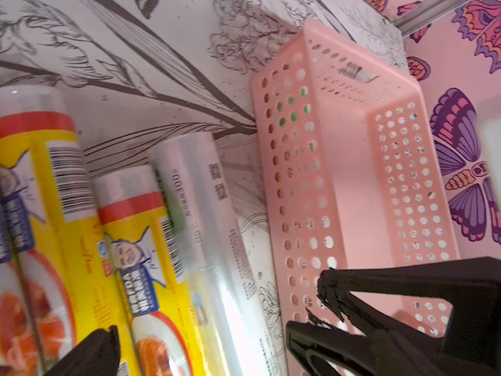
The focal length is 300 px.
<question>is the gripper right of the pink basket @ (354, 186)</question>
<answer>Nope.</answer>
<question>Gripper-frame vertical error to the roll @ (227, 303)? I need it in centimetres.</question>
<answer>Down 6.4 centimetres.</answer>
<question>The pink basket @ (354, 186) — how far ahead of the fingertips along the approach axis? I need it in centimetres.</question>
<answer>Approx. 28.6 centimetres.</answer>
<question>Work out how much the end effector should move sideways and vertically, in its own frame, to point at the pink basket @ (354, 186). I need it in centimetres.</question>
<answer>Right 14.2 centimetres, down 9.7 centimetres.</answer>
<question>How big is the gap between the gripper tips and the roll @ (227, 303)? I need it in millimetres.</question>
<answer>Approx. 99 millimetres.</answer>
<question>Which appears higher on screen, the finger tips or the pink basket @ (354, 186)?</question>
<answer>The pink basket @ (354, 186).</answer>
